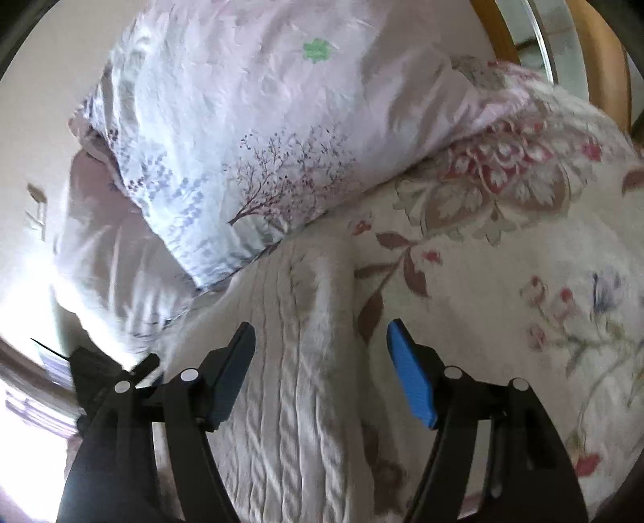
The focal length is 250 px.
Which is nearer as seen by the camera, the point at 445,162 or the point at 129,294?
the point at 445,162

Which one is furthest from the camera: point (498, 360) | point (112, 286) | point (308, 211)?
point (112, 286)

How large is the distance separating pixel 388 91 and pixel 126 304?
0.477m

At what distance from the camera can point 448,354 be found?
117mm

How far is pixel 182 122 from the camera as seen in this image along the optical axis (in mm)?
180

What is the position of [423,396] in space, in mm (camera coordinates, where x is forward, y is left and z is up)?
(69, -35, -46)

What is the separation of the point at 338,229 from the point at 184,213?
166mm

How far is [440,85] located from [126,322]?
57.4 cm

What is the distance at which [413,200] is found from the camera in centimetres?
18.7

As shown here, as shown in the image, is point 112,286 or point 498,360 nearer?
point 498,360

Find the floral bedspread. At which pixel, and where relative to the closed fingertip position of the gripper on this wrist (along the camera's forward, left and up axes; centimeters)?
(503, 290), offset (-1.7, -10.3, 1.9)

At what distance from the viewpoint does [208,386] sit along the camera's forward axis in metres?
0.071

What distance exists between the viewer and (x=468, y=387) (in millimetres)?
65

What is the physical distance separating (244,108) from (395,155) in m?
0.128

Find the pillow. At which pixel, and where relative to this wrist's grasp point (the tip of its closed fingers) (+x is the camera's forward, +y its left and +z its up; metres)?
[250,133], offset (0.048, 0.059, 0.140)

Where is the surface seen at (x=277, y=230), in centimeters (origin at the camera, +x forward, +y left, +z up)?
(24.3, 4.3, 3.0)

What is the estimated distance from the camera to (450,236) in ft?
0.500

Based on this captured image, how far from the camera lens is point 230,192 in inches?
8.31

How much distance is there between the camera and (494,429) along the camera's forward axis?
53 mm
